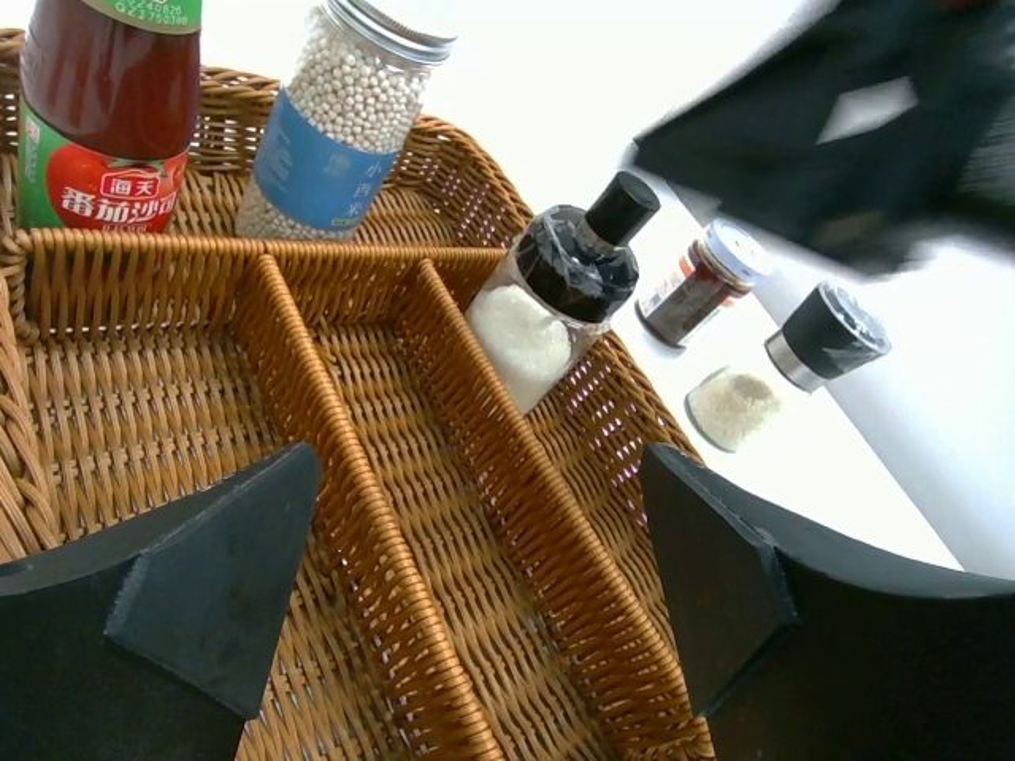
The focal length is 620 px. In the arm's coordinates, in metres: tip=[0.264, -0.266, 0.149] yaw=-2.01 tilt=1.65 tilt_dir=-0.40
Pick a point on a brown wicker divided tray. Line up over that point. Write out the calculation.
Brown wicker divided tray: pixel (365, 539)
Going straight down, the gripper lands at: (310, 640)
Offset right in the picture ≈ 0.004 m
Offset up in the picture ≈ 0.023 m
Picture right, in the arm's axes = (cos(yaw), sin(yaw)) = (cos(-2.01), sin(-2.01)) = (-0.425, -0.905)
Picture up, in the arm's axes = (-sin(yaw), cos(yaw)) = (0.905, -0.425)
Move = offset right * picture right + offset up * picture up = 0.004 * (-0.425, -0.905) + 0.023 * (0.905, -0.425) = (0.019, -0.013) m
Target = tip + move = (0.264, -0.266) + (0.019, -0.013) = (0.283, -0.279) m
Distance to move = sqrt(0.019^2 + (-0.013)^2) = 0.023 m
Lined up already (within 0.02 m)? 0.023 >= 0.02, so no
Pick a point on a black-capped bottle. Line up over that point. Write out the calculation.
Black-capped bottle: pixel (563, 286)
Going straight down, the gripper lands at: (310, 640)
Offset right in the picture ≈ 0.055 m
Offset up in the picture ≈ 0.133 m
Picture right, in the arm's axes = (cos(yaw), sin(yaw)) = (cos(-2.01), sin(-2.01)) = (-0.425, -0.905)
Picture up, in the arm's axes = (-sin(yaw), cos(yaw)) = (0.905, -0.425)
Move = offset right * picture right + offset up * picture up = 0.055 * (-0.425, -0.905) + 0.133 * (0.905, -0.425) = (0.097, -0.106) m
Target = tip + move = (0.264, -0.266) + (0.097, -0.106) = (0.361, -0.372) m
Distance to move = sqrt(0.097^2 + (-0.106)^2) = 0.144 m
Lined up already (within 0.02 m)? 0.144 >= 0.02, so no
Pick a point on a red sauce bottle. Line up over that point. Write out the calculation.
Red sauce bottle: pixel (108, 119)
Going straight down, the gripper lands at: (310, 640)
Offset right in the picture ≈ -0.123 m
Offset up in the picture ≈ 0.109 m
Picture right, in the arm's axes = (cos(yaw), sin(yaw)) = (cos(-2.01), sin(-2.01)) = (-0.425, -0.905)
Picture up, in the arm's axes = (-sin(yaw), cos(yaw)) = (0.905, -0.425)
Move = offset right * picture right + offset up * picture up = -0.123 * (-0.425, -0.905) + 0.109 * (0.905, -0.425) = (0.151, 0.065) m
Target = tip + move = (0.264, -0.266) + (0.151, 0.065) = (0.415, -0.201) m
Distance to move = sqrt(0.151^2 + 0.065^2) = 0.164 m
Lined up already (within 0.02 m)? 0.164 >= 0.02, so no
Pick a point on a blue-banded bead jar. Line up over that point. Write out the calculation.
Blue-banded bead jar: pixel (341, 127)
Going straight down, the gripper lands at: (310, 640)
Offset right in the picture ≈ -0.056 m (measured in the arm's xy plane; from this camera angle, the point appears right of the landing spot)
Offset up in the picture ≈ 0.171 m
Picture right, in the arm's axes = (cos(yaw), sin(yaw)) = (cos(-2.01), sin(-2.01)) = (-0.425, -0.905)
Picture up, in the arm's axes = (-sin(yaw), cos(yaw)) = (0.905, -0.425)
Move = offset right * picture right + offset up * picture up = -0.056 * (-0.425, -0.905) + 0.171 * (0.905, -0.425) = (0.179, -0.022) m
Target = tip + move = (0.264, -0.266) + (0.179, -0.022) = (0.443, -0.288) m
Distance to move = sqrt(0.179^2 + (-0.022)^2) = 0.180 m
Lined up already (within 0.02 m)? 0.180 >= 0.02, so no
